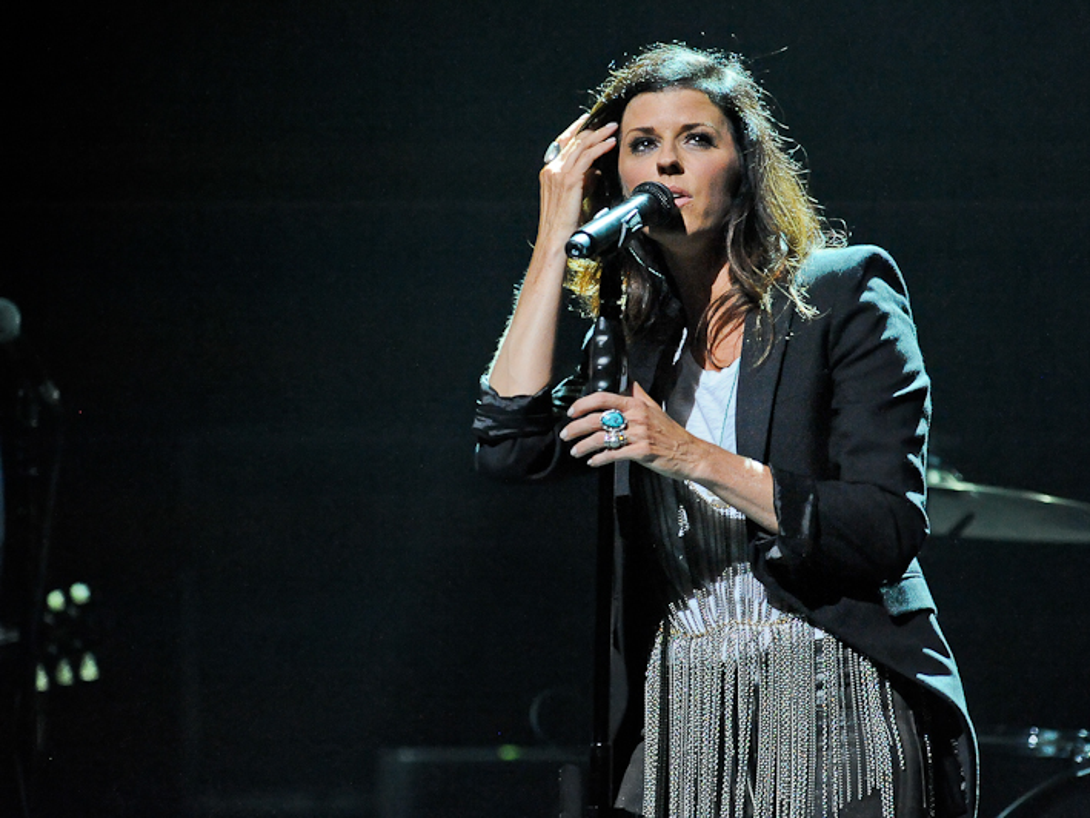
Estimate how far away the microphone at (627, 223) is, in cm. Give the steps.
Opposite edges: (565, 246), (674, 199)
Physical span parallel to the image plane ≈ 12.3 cm
Span in the image = √((674 − 565)² + (246 − 199)²) = 119 px
Focal length ≈ 7820 px
Depth = focal length × physical span ÷ span in the image = 7820 × 12.3 ÷ 119 = 808.3 cm
